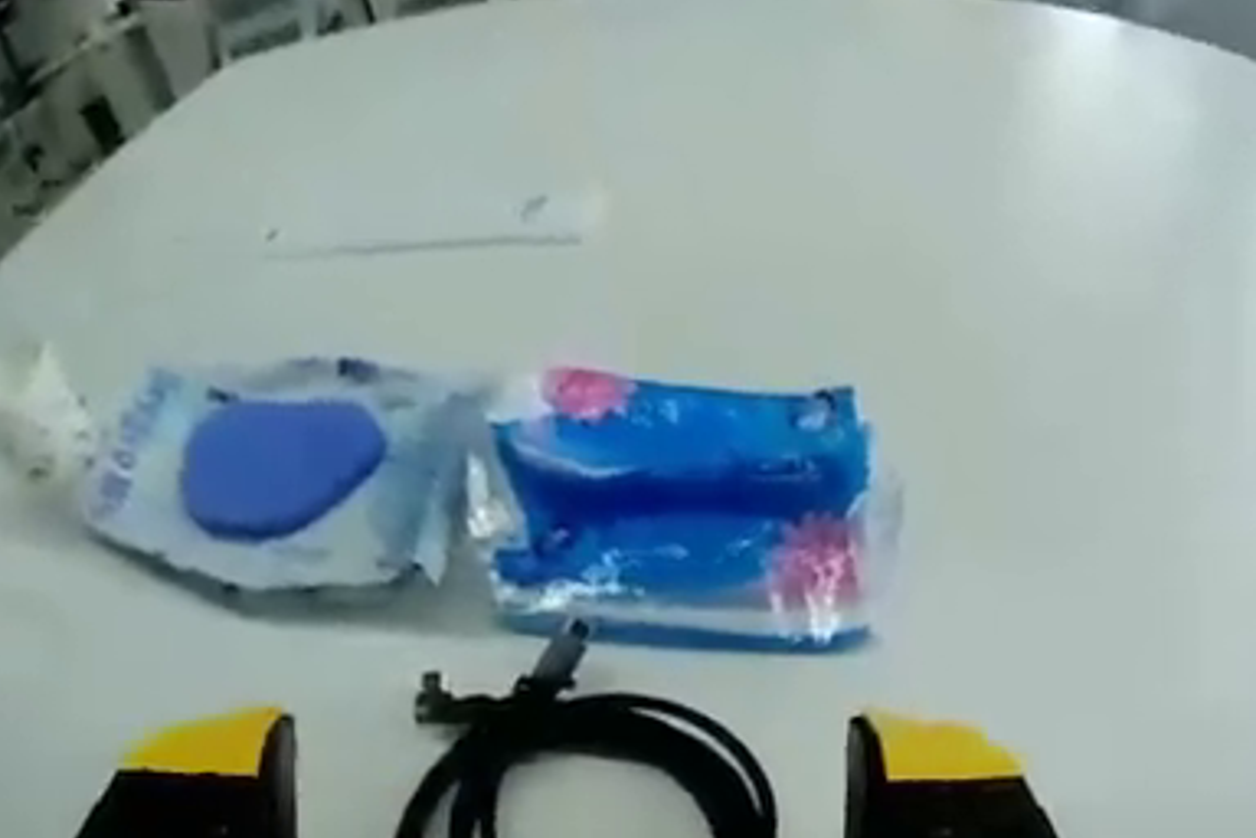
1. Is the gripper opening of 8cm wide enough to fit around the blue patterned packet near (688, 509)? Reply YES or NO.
NO
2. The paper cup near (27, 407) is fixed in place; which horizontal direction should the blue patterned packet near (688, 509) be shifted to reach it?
Left
